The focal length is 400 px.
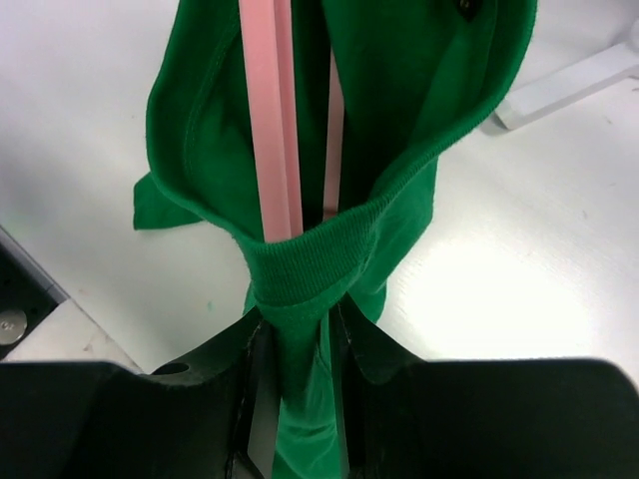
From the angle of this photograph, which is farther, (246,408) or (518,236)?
(518,236)

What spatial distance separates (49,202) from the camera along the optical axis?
376mm

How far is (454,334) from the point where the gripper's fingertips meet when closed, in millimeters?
216

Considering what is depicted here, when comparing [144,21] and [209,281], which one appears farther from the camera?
[144,21]

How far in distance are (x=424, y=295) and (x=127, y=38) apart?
42.4 centimetres

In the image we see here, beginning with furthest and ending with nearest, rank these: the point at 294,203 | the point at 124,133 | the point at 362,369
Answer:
1. the point at 124,133
2. the point at 294,203
3. the point at 362,369

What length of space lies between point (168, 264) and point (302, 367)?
260 millimetres

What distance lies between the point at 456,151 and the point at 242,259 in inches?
8.90

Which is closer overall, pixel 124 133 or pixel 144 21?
pixel 124 133

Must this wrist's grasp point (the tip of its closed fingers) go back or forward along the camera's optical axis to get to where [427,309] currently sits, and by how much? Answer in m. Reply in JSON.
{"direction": "forward", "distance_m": 0.181}

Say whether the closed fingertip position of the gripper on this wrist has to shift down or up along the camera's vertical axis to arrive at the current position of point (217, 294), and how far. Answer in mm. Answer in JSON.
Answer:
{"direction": "down", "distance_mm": 26}

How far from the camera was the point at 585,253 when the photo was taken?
1.117ft

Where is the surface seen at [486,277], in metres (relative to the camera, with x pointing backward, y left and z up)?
(-0.337, -0.142, -0.030)

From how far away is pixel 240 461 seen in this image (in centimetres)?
7.8

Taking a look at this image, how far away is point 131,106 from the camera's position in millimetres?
408

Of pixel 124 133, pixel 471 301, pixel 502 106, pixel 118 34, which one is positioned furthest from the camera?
pixel 118 34

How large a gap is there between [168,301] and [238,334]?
270 mm

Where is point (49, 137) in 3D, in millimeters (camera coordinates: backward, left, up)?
(-400, 279, 108)

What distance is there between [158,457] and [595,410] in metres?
0.048

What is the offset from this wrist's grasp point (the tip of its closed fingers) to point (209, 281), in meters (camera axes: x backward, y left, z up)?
(-0.195, 0.093, -0.015)

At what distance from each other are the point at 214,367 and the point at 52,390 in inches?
1.73

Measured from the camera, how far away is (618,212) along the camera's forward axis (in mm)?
352

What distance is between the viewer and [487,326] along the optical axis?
32.4 cm

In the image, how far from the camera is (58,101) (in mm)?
414

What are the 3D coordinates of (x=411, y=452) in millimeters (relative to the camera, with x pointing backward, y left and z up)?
(-39, -9, -21)

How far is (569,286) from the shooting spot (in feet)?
1.090

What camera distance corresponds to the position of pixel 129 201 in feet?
1.223
